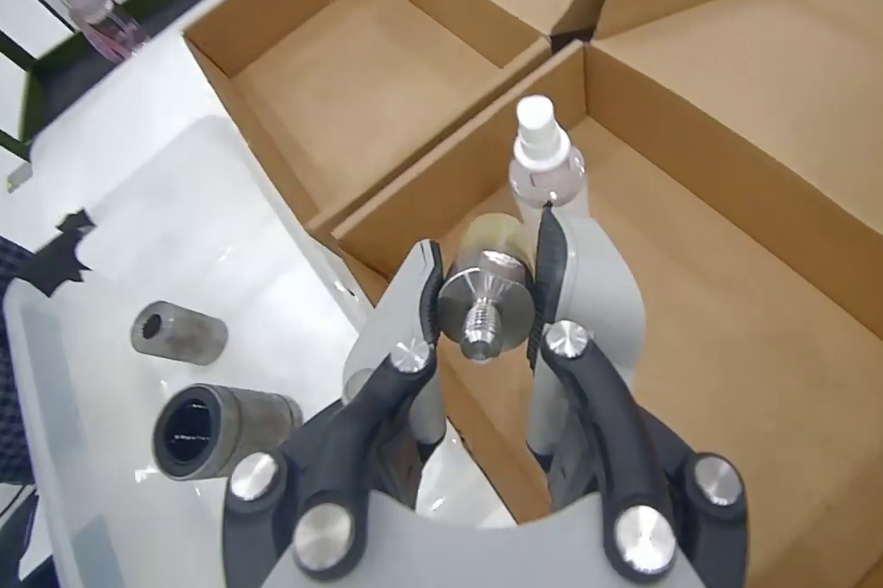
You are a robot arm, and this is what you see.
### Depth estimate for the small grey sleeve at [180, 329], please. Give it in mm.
about 293 mm

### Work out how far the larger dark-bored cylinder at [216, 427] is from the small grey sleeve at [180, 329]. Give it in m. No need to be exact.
about 0.10 m

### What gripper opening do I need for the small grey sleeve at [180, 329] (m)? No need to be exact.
about 0.04 m

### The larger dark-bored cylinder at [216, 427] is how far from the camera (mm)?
about 226 mm

